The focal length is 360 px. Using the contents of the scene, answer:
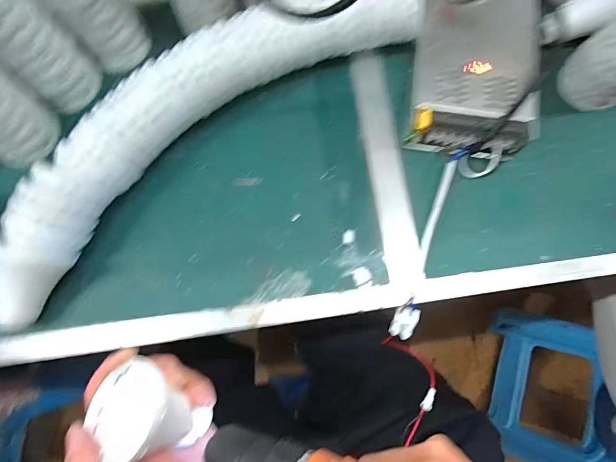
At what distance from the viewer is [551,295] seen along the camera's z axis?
0.969m

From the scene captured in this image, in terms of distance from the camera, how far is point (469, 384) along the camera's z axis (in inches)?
40.49

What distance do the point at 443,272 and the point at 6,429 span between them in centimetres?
77.7

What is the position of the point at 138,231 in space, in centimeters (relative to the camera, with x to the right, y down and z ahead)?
(-16.8, 0.0, 37.0)

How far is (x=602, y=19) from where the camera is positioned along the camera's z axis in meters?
0.337

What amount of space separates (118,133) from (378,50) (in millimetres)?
280

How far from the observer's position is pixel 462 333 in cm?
105.1

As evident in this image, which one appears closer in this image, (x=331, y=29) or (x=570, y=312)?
(x=331, y=29)

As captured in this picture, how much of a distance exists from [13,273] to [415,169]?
381 millimetres

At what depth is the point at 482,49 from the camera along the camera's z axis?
1.198 ft

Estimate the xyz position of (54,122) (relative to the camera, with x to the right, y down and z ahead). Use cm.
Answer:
(-27.3, -11.7, 40.7)

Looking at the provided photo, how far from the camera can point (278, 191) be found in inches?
15.01

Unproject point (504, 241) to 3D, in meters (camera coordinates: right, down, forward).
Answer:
(0.197, 0.011, 0.356)

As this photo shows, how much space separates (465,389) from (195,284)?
964 millimetres

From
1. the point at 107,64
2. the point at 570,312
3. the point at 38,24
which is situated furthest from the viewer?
the point at 570,312

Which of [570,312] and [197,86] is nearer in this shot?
[197,86]

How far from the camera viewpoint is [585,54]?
36.5cm

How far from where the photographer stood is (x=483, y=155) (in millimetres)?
368

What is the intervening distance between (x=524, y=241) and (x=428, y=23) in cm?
23.9

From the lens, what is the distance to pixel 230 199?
384 millimetres

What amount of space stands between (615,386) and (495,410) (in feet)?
1.309

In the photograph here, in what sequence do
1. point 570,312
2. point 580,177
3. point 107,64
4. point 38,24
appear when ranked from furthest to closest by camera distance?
point 570,312, point 107,64, point 580,177, point 38,24

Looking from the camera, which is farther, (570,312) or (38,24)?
(570,312)
